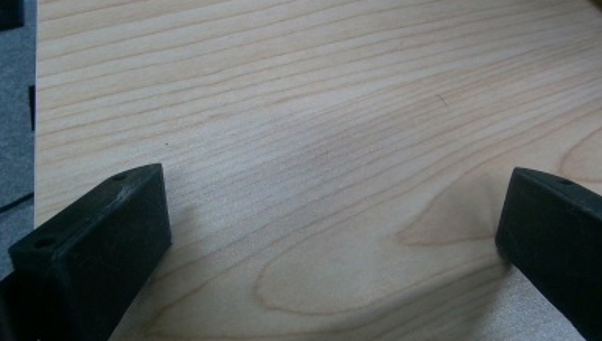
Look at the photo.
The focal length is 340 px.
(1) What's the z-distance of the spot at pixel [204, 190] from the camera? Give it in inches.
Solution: 4.0
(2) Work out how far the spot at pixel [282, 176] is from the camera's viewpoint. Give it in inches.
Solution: 4.1
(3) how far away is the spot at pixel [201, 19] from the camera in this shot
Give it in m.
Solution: 0.132
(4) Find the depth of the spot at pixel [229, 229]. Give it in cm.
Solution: 9.8
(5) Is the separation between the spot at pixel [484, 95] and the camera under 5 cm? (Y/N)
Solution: N.
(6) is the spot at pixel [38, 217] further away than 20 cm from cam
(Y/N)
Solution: N.
